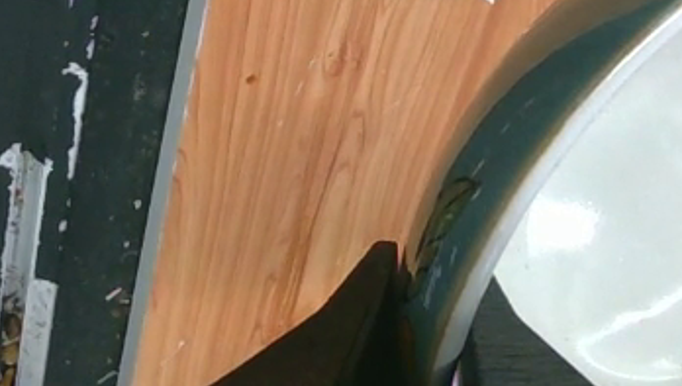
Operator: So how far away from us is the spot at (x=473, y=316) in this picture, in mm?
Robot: 101
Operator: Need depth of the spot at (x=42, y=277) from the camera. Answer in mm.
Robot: 340
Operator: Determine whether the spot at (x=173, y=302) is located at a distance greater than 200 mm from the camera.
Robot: Yes
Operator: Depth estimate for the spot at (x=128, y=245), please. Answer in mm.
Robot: 349
